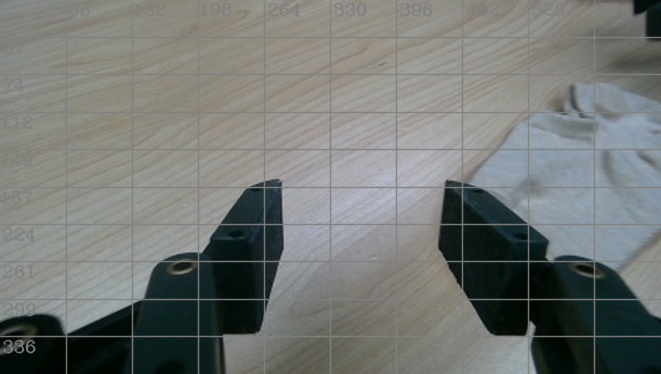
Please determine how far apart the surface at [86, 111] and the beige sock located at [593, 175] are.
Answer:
Approx. 29.7 centimeters.
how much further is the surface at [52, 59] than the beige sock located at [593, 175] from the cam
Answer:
Approx. 3.8 centimeters.
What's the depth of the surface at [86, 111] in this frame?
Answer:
Approx. 20.1 centimeters.
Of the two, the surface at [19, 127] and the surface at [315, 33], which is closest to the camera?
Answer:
The surface at [19, 127].
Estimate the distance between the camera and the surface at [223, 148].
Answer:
Approx. 18.9 centimeters.
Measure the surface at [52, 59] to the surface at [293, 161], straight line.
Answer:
Approx. 18.7 centimeters.
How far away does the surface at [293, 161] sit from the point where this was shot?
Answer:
Approx. 18.6 centimeters.
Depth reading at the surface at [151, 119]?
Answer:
Approx. 19.9 centimeters.
